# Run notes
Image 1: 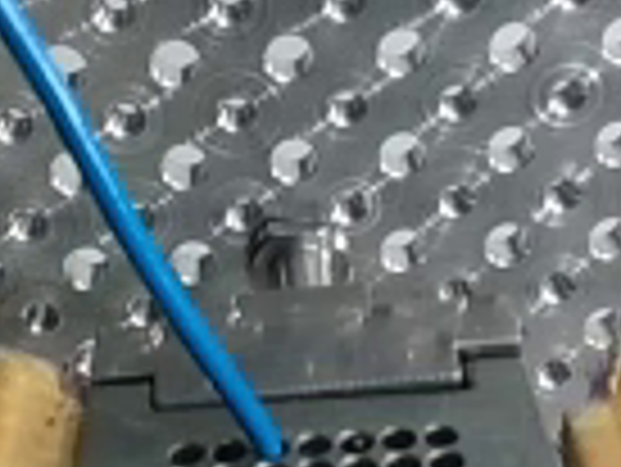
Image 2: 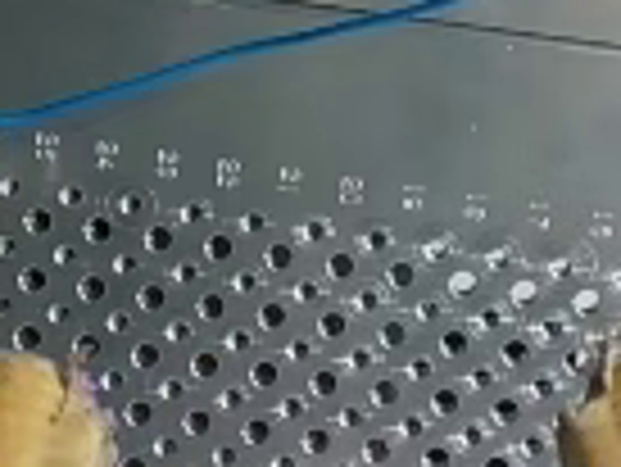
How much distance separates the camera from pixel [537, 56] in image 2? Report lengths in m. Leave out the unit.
0.420
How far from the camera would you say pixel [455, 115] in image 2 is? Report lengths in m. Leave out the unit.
0.426
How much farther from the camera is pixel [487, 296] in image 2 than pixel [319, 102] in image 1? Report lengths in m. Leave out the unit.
0.193
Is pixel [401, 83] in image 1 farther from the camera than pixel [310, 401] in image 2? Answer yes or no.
no
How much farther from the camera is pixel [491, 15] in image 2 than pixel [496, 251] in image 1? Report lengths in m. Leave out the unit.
0.158
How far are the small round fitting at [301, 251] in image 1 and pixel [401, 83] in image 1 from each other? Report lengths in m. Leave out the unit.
0.035
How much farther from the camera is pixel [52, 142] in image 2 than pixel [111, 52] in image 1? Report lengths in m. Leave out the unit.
0.204
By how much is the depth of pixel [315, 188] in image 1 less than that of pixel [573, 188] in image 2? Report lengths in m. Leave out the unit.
0.176
